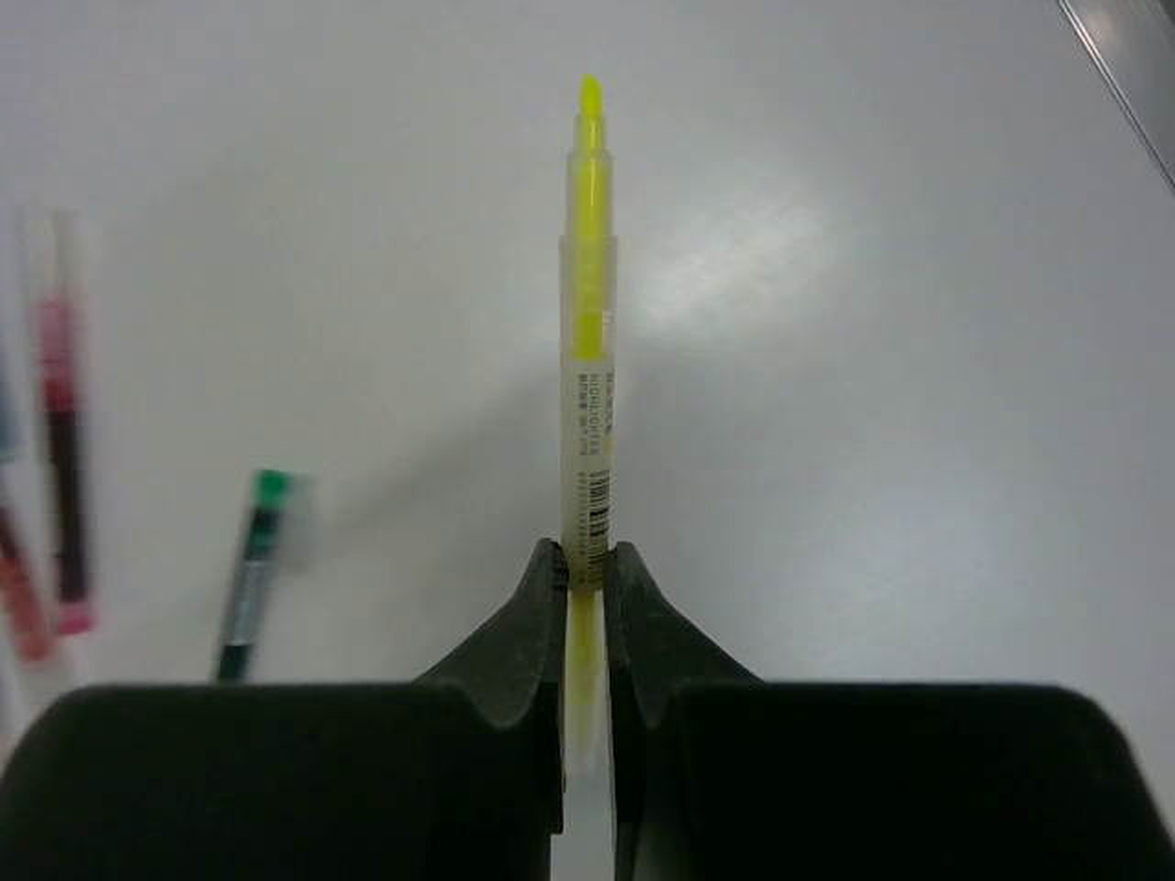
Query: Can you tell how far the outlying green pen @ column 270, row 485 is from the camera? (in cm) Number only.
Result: 23.0
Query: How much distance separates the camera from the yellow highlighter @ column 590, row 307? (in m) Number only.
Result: 0.127
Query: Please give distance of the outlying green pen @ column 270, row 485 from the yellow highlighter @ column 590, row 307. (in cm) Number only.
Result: 15.0
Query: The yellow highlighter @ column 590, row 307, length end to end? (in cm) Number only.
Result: 21.1
